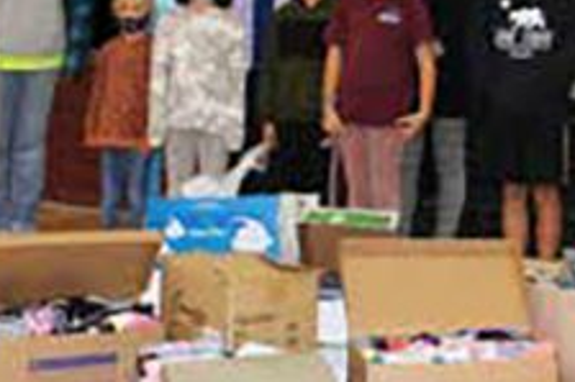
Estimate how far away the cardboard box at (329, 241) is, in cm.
403.1
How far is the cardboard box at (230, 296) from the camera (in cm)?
350.2
